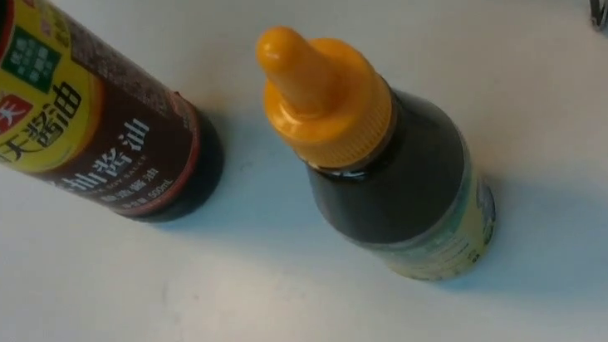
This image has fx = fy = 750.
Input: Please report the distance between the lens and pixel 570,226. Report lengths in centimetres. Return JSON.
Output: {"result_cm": 33.2}
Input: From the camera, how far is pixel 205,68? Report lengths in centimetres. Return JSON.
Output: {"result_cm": 44.4}
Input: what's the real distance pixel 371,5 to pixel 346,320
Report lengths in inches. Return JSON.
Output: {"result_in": 6.7}
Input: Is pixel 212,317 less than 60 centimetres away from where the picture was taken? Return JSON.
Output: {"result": true}
